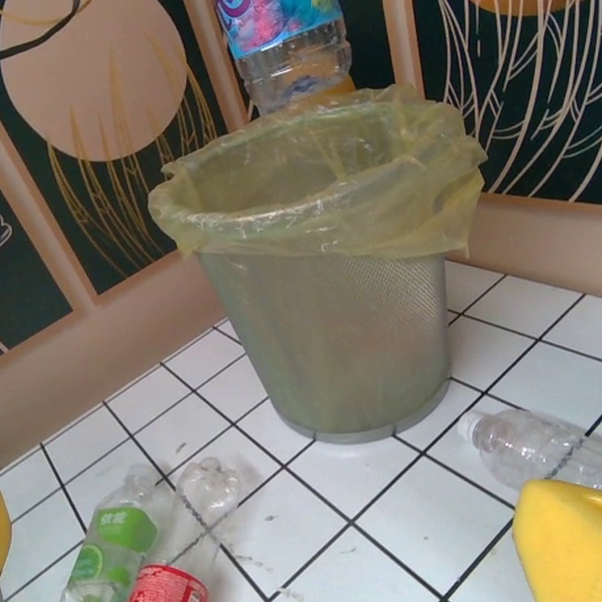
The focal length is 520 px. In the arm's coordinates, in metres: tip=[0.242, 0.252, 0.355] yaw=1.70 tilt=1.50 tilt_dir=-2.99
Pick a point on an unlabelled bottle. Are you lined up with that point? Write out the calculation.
Unlabelled bottle: pixel (525, 446)
Going straight down, the gripper lands: below the picture
Offset right in the picture ≈ 0.149 m
Offset up in the picture ≈ 0.263 m
Picture right, in the arm's axes = (cos(yaw), sin(yaw)) = (cos(1.70), sin(1.70)) = (-0.129, 0.992)
Picture up, in the arm's axes = (-sin(yaw), cos(yaw)) = (-0.992, -0.129)
Move = offset right · picture right + offset up · picture up = 0.149 · (-0.129, 0.992) + 0.263 · (-0.992, -0.129) = (-0.280, 0.114) m
Target = tip + move = (0.242, 0.252) + (-0.280, 0.114) = (-0.038, 0.366) m
Distance to move = √((-0.280)² + 0.114²) = 0.302 m
Lined up (within 0.02 m)? 0.302 ≥ 0.02, so no
